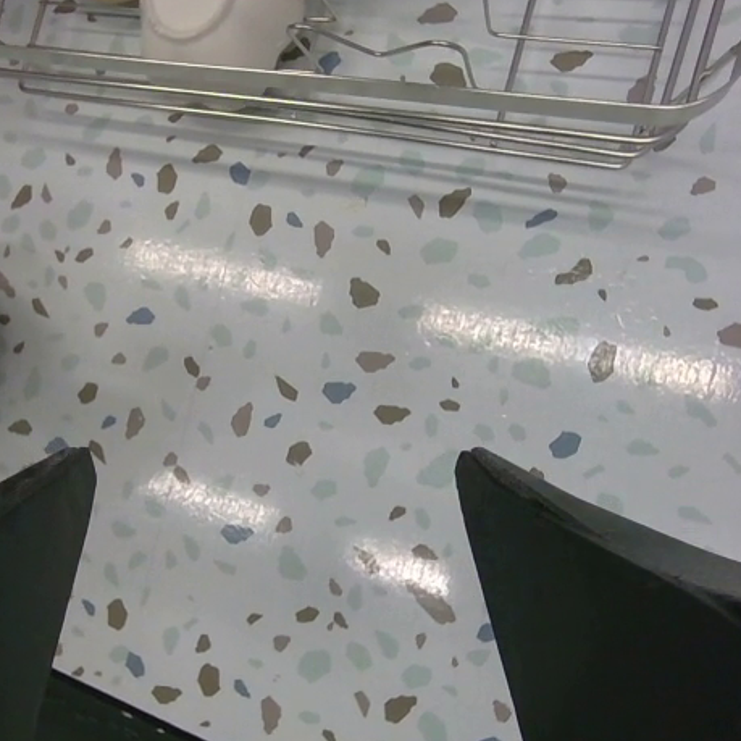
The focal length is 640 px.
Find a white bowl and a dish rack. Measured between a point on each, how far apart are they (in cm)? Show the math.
White bowl: at (220, 28), depth ≈ 32.2 cm
Dish rack: at (578, 76), depth ≈ 32.8 cm
Offset in the image plane ≈ 18.8 cm
Depth offset = 32.8 - 32.2 = 0.6 cm
Distance = √(offset in the image plane² + depth offset²) = √(18.8² + 0.6²) = 18.8 cm
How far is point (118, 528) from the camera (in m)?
0.398
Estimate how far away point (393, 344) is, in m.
0.351
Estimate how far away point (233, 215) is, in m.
0.385
